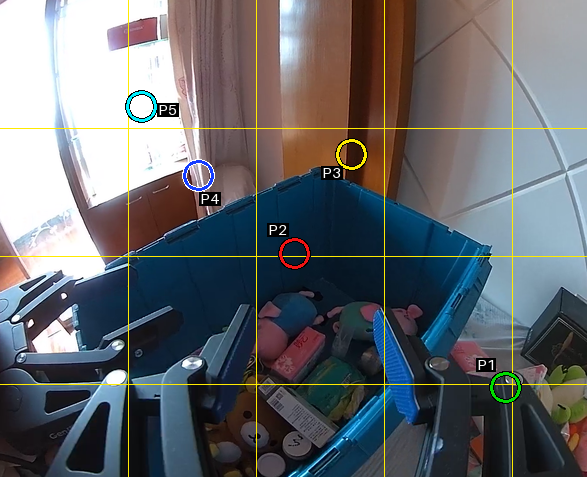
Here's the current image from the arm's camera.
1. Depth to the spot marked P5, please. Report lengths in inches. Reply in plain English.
It's 47.4in away.
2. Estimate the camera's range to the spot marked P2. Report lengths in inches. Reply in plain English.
I'd estimate 24.3in.
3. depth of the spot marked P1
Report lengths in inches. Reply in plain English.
About 2.0in from the camera.
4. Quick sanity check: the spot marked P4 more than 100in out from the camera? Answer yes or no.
no
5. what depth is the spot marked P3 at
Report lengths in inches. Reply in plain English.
Its depth is about 28.1in.
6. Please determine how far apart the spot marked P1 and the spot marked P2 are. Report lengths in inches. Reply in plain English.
22.4in
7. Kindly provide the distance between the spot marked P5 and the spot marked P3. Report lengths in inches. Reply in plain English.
Somewhere around 49.0in.
